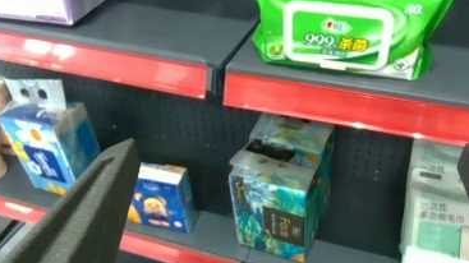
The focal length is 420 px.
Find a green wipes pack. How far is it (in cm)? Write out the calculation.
Pixel: (350, 17)
Endpoints: (260, 16), (437, 26)
Apparent span = √((437 − 260)² + (26 − 16)²) = 177 px
Physical span ≈ 18.4 cm
Distance from the camera = focal length × physical span ÷ apparent span = 420 × 18.4 ÷ 177 = 43.7 cm
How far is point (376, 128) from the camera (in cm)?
46.6
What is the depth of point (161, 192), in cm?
73.0
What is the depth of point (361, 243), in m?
0.796
